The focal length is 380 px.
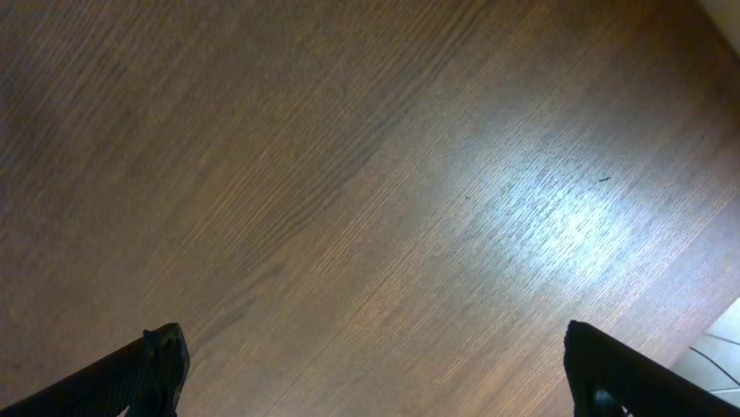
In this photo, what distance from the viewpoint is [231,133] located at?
272mm

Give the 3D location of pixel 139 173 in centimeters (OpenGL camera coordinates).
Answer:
(-16.8, 2.6, -27.0)

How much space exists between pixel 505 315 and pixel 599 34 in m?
0.24

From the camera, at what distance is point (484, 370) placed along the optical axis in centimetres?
34.9

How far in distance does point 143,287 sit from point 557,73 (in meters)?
0.36

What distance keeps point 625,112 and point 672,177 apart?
78 millimetres

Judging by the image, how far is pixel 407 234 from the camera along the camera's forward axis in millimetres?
308

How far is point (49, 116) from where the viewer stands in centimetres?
25.4

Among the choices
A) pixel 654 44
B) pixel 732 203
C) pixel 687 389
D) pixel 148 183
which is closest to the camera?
pixel 687 389

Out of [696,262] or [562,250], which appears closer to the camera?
[562,250]

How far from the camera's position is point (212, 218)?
0.28 m

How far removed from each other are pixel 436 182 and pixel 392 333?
0.447 feet

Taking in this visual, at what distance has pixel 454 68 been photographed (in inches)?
11.12

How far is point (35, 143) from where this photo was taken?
0.842 ft

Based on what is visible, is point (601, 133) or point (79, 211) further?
point (601, 133)

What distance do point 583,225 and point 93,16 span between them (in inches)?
15.91

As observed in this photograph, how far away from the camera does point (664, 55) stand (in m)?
0.30

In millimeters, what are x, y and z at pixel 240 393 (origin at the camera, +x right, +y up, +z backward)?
(-112, -160, -322)

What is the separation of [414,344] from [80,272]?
27.4 centimetres

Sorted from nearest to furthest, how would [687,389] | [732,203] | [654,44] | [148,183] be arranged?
[687,389] < [148,183] < [654,44] < [732,203]

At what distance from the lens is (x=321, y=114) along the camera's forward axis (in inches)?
10.91

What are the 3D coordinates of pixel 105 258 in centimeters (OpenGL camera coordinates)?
(-20.0, -3.8, -28.1)

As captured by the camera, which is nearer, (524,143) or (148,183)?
(148,183)
